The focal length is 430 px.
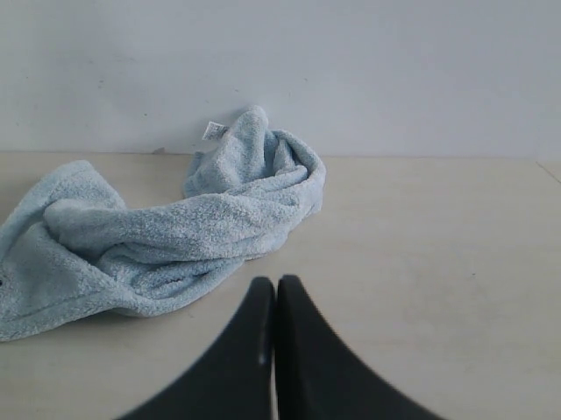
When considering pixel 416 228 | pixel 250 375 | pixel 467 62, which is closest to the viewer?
pixel 250 375

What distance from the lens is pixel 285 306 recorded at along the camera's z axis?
97 mm

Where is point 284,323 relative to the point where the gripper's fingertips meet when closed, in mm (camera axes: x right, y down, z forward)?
(2, -3, -25)

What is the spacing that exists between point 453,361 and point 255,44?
44.9cm

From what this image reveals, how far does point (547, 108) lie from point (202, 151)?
0.518 metres

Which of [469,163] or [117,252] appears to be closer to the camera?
[117,252]

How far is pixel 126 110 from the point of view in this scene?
2.133 ft

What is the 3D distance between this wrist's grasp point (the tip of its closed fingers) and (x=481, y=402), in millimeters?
268

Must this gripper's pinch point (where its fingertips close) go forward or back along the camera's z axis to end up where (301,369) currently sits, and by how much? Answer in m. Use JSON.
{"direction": "back", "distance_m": 0.047}

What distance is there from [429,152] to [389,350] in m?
0.406

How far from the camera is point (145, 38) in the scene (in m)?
0.589

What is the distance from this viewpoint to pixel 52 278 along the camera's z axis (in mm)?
374

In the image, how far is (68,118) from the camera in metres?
0.660

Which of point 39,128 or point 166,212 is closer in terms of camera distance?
point 166,212

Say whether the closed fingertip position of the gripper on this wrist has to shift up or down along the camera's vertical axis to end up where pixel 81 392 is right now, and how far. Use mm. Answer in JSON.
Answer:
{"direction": "down", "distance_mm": 114}

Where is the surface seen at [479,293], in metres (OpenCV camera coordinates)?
(0.189, 0.096, 0.410)

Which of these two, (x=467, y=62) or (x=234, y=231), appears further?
(x=467, y=62)

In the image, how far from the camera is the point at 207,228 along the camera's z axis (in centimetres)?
37.6

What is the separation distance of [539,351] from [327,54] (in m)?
0.425

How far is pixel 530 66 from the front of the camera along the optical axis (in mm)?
598

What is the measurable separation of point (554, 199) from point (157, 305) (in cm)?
51.0

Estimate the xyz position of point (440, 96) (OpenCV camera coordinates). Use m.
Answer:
(0.232, -0.137, 0.626)

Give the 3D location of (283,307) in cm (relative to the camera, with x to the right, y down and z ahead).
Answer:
(0.1, 2.6, 9.7)

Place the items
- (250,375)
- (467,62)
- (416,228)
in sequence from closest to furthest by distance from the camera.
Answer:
(250,375), (416,228), (467,62)

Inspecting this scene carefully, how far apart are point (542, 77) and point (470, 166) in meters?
0.152

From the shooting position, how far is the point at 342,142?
672 mm

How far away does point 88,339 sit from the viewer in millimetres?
359
